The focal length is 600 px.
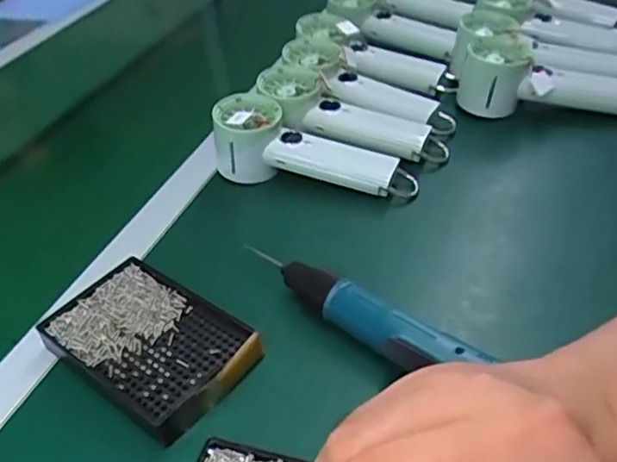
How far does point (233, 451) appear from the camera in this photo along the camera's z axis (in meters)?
0.338

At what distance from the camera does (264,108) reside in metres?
0.563

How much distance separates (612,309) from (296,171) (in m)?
0.309

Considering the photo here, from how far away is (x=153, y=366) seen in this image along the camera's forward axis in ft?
1.308

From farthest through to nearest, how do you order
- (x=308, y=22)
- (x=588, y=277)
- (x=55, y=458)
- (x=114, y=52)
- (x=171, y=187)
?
(x=114, y=52)
(x=308, y=22)
(x=171, y=187)
(x=588, y=277)
(x=55, y=458)

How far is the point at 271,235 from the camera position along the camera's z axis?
0.566 meters

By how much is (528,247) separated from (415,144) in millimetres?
140

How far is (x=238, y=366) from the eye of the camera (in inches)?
15.13

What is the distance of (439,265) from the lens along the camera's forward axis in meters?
0.452

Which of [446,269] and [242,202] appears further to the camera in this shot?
[242,202]

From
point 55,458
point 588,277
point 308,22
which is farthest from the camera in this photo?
point 308,22

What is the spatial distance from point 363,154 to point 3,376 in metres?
0.336

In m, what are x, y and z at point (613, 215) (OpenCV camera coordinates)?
(0.264, -0.014, 0.522)

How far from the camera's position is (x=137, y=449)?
39.9 cm

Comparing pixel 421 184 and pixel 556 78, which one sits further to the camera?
pixel 556 78

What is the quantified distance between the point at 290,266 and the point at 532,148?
28.2 cm

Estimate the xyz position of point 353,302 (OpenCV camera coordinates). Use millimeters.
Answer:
(30, 48, 400)

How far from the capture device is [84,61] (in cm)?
140.7

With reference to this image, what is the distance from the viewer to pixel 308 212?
0.546 metres

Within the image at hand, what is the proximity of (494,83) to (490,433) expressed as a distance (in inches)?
18.69

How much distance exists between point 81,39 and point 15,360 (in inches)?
42.83

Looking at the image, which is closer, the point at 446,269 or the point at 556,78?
the point at 446,269

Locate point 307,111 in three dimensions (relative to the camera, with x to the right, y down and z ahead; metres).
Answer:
(-0.001, -0.115, 0.580)
